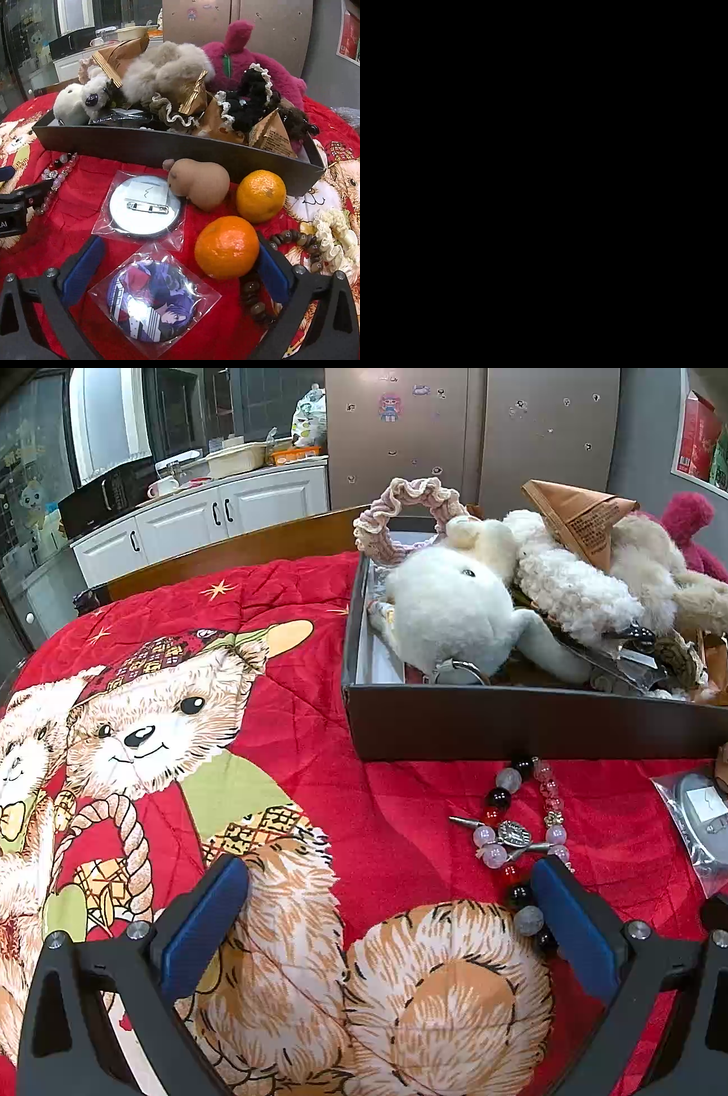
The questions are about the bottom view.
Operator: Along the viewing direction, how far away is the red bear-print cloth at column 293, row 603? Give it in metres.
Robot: 0.226 m
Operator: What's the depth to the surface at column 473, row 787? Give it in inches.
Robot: 4.9 in
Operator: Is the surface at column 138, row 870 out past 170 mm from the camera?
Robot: no
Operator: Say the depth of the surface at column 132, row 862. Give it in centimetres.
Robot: 10.8 cm
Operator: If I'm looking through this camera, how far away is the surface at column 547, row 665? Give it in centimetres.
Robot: 13.3 cm
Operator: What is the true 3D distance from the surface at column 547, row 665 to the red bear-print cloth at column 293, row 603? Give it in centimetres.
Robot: 17.0 cm
